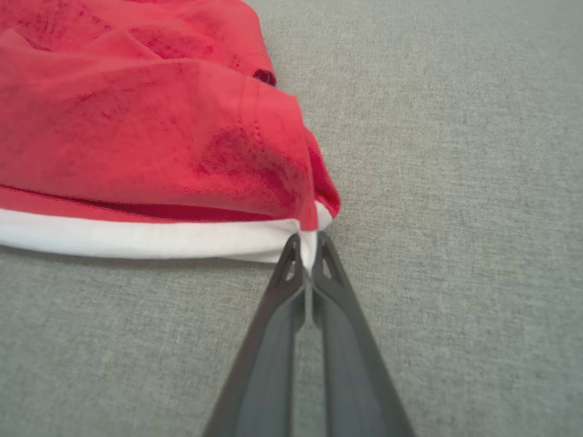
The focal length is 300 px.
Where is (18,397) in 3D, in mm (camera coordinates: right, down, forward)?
(-103, 67, 110)

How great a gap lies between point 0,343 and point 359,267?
0.149 m

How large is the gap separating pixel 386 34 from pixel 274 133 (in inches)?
6.34

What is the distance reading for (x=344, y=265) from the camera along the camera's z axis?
0.114m

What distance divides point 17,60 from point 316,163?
0.420 ft

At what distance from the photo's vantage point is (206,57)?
0.553 feet

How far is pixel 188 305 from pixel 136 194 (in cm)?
4.7

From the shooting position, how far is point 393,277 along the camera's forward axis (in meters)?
0.110

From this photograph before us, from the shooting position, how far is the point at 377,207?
12.5 centimetres

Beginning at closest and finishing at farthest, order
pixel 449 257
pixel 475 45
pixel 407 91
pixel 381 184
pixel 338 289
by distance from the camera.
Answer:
pixel 338 289 → pixel 449 257 → pixel 381 184 → pixel 407 91 → pixel 475 45

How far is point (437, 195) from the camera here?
125mm

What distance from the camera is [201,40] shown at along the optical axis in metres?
0.169

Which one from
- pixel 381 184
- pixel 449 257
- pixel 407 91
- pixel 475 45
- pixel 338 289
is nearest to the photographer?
pixel 338 289

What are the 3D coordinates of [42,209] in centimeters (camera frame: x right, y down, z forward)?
(-11.0, -0.4, 13.3)

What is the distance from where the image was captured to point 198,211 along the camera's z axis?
12.1 cm

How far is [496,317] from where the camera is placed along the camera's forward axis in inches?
3.90

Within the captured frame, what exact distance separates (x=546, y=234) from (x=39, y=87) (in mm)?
204

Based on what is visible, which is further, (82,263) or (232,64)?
(232,64)

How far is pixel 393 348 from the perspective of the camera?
0.099 metres

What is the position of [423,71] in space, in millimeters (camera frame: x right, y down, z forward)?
(78, -86, 173)

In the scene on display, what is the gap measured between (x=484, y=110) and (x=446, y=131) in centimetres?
2.8

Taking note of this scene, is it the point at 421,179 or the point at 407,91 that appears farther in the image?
the point at 407,91
